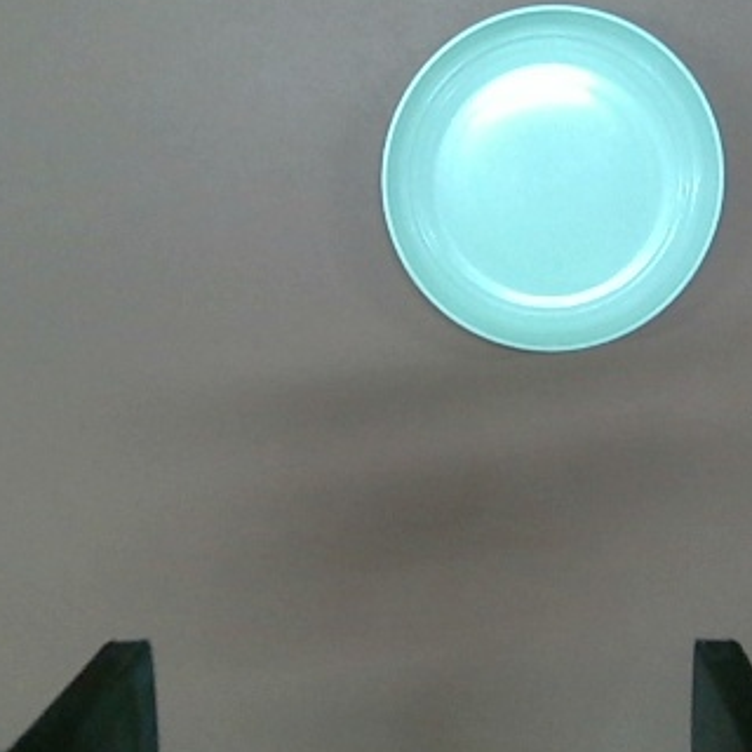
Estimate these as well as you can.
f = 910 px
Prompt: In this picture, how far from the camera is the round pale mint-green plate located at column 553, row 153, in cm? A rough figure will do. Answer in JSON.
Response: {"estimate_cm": 54}

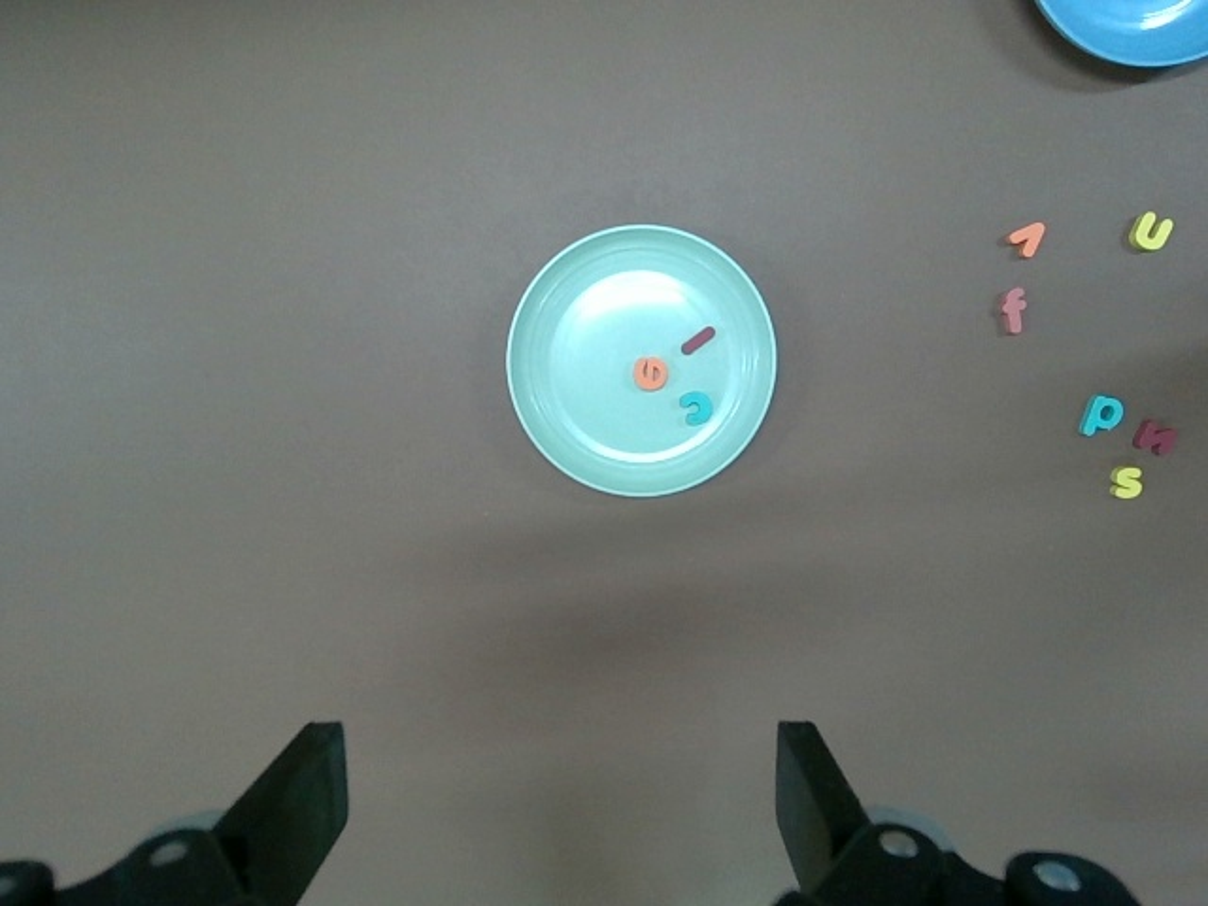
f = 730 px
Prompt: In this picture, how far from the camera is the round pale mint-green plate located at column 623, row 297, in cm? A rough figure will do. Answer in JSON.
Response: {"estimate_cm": 55}

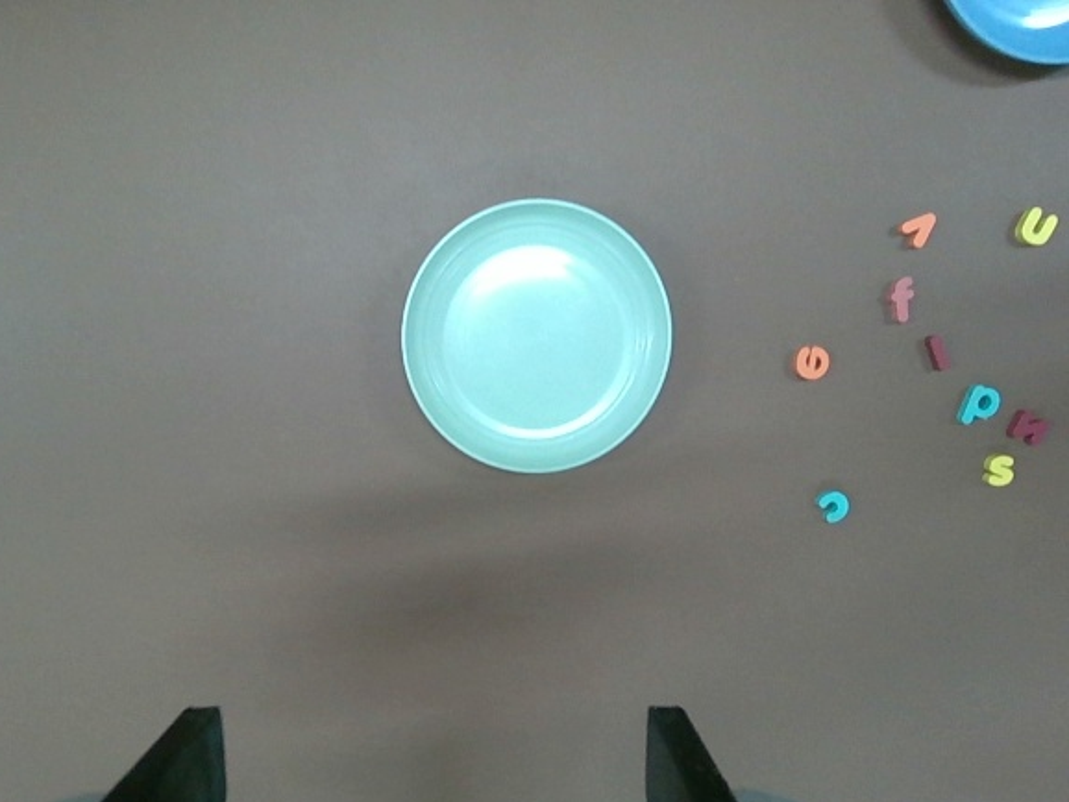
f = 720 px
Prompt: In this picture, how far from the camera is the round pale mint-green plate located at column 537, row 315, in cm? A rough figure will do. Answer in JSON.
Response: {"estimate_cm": 54}

